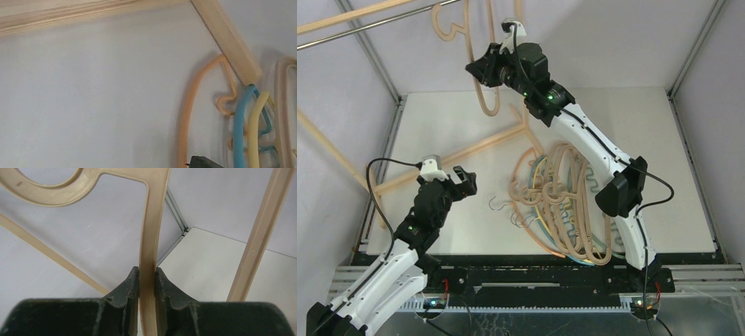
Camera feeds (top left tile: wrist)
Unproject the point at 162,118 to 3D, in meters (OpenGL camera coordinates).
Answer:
(0.014, -0.037, -0.363)

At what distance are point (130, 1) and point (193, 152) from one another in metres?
0.181

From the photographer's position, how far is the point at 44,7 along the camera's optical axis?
0.320 meters

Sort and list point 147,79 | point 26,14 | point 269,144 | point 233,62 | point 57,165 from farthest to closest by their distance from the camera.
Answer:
point 233,62
point 269,144
point 147,79
point 26,14
point 57,165

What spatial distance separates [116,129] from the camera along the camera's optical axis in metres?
0.330

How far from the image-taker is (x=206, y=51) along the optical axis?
44.4cm

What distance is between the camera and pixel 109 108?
1.108 ft

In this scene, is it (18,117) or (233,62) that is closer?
(18,117)

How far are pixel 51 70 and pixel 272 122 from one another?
0.266 meters

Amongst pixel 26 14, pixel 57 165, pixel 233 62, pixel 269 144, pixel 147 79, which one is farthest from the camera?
pixel 233 62

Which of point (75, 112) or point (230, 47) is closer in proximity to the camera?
point (75, 112)

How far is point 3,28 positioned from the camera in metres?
0.304

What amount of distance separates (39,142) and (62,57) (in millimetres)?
94

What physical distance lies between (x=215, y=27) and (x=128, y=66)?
0.145 meters

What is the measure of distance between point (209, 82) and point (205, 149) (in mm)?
87

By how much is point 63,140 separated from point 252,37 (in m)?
0.320

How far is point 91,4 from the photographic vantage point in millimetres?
358

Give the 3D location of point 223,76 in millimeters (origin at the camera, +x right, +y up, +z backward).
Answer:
(89, 8, -438)

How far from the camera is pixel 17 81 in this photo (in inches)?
11.88

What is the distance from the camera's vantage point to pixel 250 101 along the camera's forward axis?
16.71 inches

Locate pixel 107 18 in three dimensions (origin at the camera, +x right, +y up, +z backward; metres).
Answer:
(-0.048, 0.073, -0.390)

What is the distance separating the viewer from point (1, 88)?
0.954 feet

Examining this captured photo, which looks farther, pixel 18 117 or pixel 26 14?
pixel 26 14
